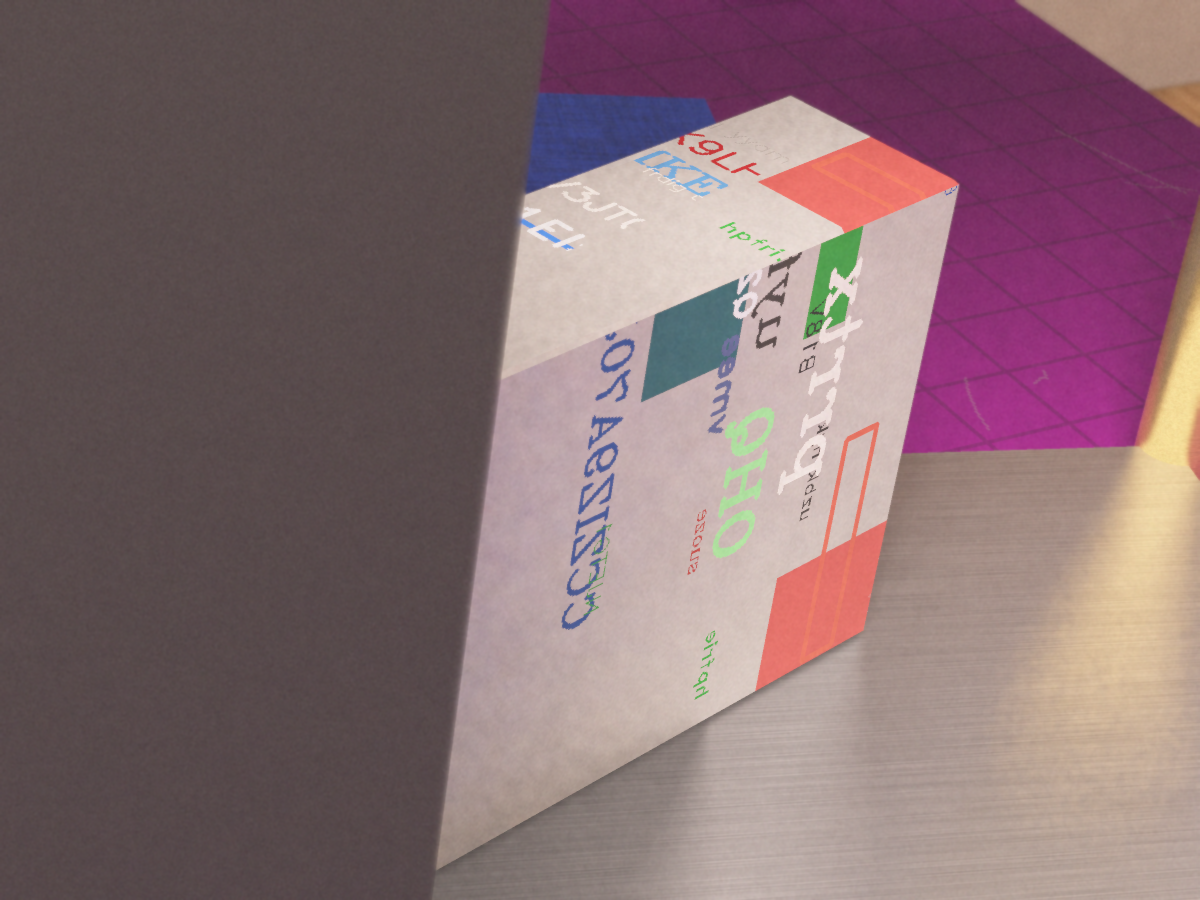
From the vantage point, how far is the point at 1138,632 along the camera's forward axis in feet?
1.960

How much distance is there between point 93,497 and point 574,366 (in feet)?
0.755

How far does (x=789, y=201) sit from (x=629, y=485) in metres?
0.057

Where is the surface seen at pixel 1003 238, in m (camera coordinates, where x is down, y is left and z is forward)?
(-0.051, -0.098, 0.766)

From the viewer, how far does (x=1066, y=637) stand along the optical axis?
59.3cm

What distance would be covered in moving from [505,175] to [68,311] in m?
0.038

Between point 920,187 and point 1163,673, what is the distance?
0.377 ft

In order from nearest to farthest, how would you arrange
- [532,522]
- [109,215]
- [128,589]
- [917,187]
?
[109,215] → [128,589] → [532,522] → [917,187]

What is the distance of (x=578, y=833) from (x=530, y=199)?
0.348ft

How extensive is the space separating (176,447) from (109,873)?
43 millimetres

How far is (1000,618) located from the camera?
59.5cm

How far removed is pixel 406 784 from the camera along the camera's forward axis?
28.5cm

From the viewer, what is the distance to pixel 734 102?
0.811 metres

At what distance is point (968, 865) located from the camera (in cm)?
53.2

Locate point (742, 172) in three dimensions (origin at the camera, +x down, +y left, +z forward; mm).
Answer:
(-46, -24, 526)

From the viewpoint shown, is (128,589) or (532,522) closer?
(128,589)

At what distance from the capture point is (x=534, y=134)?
0.779m

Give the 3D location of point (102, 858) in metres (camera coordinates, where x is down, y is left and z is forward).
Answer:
(0.035, 0.042, 0.269)

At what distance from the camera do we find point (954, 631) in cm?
59.0

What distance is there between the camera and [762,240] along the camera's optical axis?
507mm

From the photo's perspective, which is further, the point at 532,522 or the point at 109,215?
the point at 532,522

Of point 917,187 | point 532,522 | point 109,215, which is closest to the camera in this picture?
point 109,215
